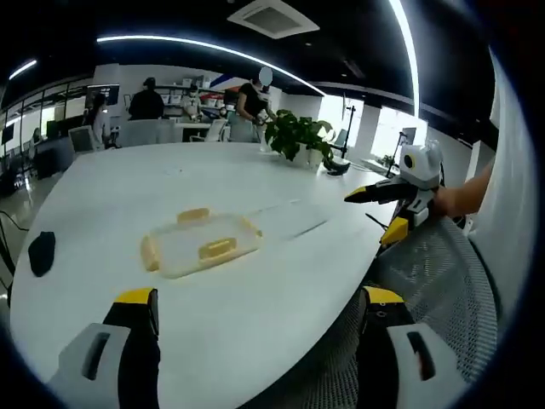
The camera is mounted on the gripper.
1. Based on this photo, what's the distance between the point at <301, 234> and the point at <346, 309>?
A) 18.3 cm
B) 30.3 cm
A)
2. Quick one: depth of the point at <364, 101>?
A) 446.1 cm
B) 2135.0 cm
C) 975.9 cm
A)
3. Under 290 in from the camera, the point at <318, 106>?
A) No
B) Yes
B)
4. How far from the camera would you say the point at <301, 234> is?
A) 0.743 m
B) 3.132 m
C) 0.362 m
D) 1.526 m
C)
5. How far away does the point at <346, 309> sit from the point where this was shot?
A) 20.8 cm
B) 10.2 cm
A)
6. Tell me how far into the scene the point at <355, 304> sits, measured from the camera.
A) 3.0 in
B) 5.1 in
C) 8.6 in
C)
